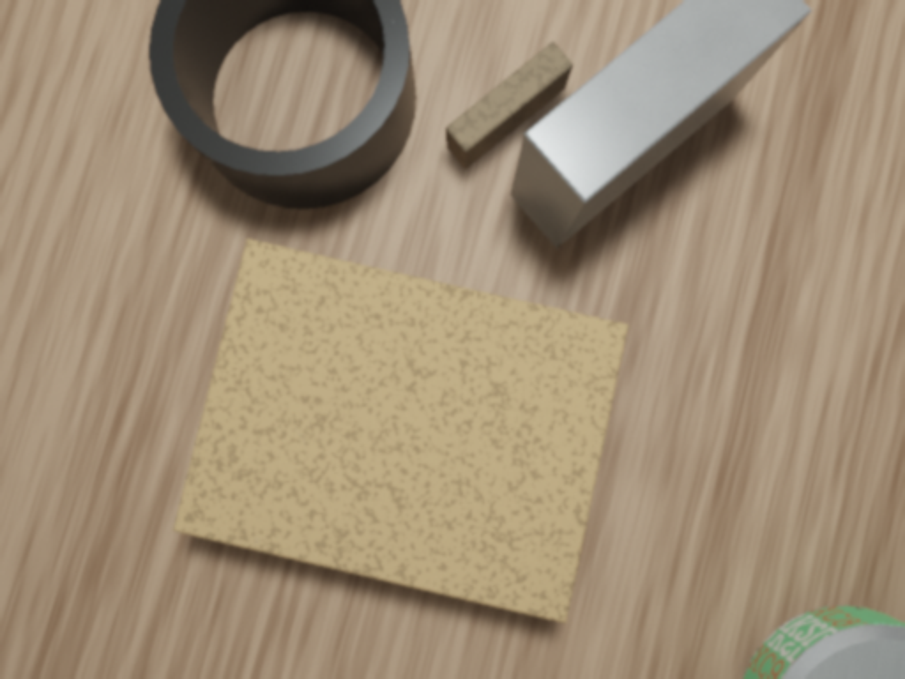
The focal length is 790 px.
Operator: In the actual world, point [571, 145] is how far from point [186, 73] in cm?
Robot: 14.9
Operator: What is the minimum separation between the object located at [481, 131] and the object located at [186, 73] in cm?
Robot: 1.6
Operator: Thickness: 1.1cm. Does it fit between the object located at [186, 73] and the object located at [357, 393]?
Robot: yep
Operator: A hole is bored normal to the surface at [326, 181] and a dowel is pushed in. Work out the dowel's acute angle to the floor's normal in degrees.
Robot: 90
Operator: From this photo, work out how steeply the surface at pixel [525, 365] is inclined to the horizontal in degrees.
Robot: 0
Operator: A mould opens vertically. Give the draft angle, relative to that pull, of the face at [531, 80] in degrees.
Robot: 89
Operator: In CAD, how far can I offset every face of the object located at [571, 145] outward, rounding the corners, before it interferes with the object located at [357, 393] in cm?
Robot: 2.9
